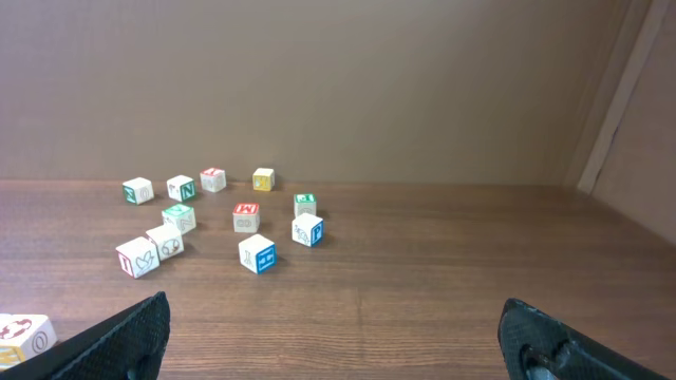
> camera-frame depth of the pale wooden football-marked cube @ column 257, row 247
about 39.6 cm
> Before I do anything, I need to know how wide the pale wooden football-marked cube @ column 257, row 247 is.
about 4.6 cm
